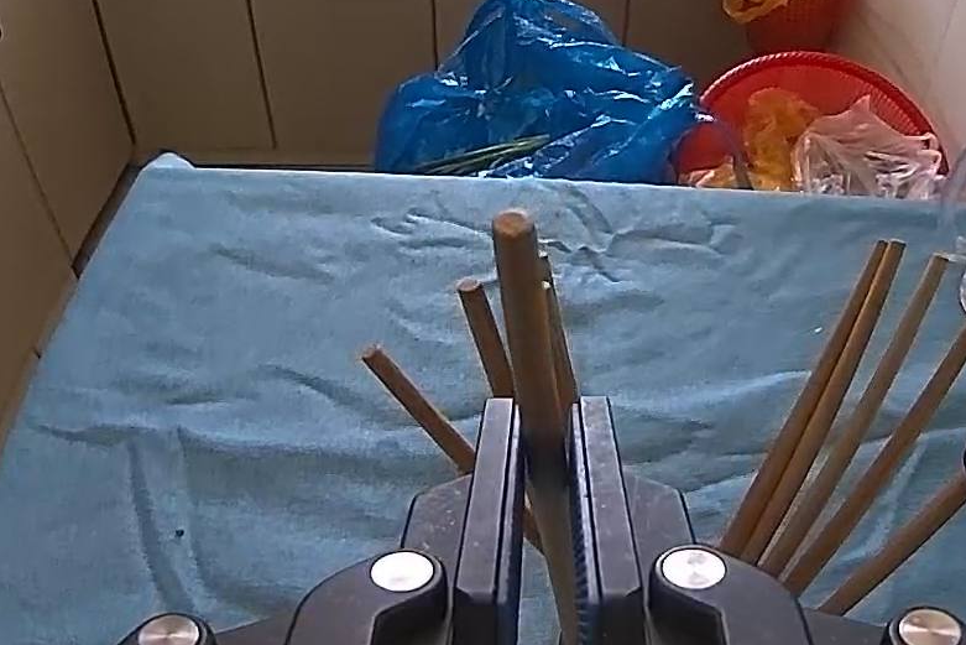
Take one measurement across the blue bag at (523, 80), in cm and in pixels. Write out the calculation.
Real size ≈ 29.2 cm
Endpoints: (420, 76), (693, 87)
Apparent size = √((693 - 420)² + (87 - 76)²) = 273 px
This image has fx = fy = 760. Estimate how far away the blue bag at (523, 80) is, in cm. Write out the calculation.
Depth = focal length · real size / apparent size = 760 · 29.2 / 273 = 81.3 cm
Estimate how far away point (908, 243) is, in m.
0.51
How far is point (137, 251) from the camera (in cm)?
45.7
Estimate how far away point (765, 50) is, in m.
1.22
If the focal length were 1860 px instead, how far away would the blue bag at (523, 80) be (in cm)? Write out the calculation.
Depth = focal length · real size / apparent size = 1860 · 29.2 / 273 = 198.9 cm
